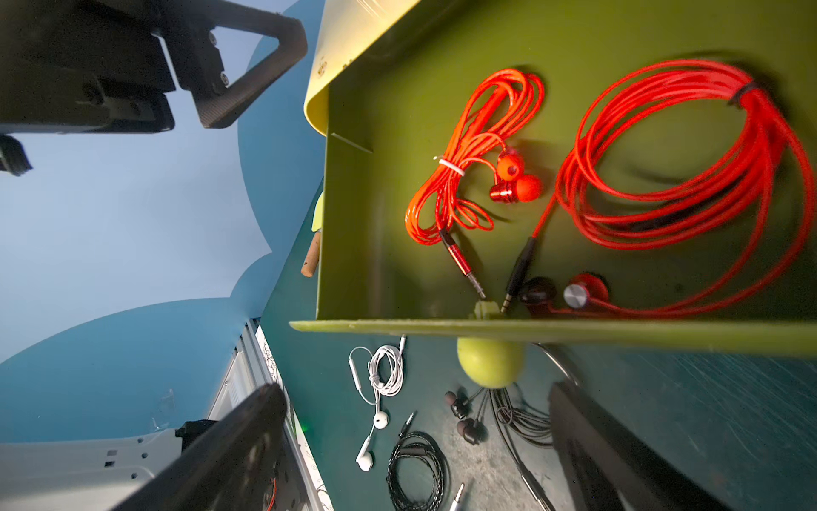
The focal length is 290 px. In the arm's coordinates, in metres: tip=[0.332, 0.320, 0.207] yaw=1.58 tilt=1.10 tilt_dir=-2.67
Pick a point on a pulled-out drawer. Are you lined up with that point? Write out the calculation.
Pulled-out drawer: pixel (375, 222)
Going straight down, the gripper lands at: (569, 402)
Gap right in the image ≈ -0.054 m
Gap up in the image ≈ 0.100 m
Image right, in the arm's axes = (cos(yaw), sin(yaw)) = (cos(1.58), sin(1.58)) = (-0.009, 1.000)
Image up, in the arm's axes = (-sin(yaw), cos(yaw)) = (-1.000, -0.009)
Move = gap right · image right + gap up · image up = -0.054 · (-0.009, 1.000) + 0.100 · (-1.000, -0.009) = (-0.100, -0.055) m
Goal = tip + move = (0.332, 0.320) + (-0.100, -0.055) = (0.232, 0.265) m
Distance to move = √((-0.100)² + (-0.055)²) = 0.114 m
Lined up (within 0.02 m)? 0.114 ≥ 0.02, so no
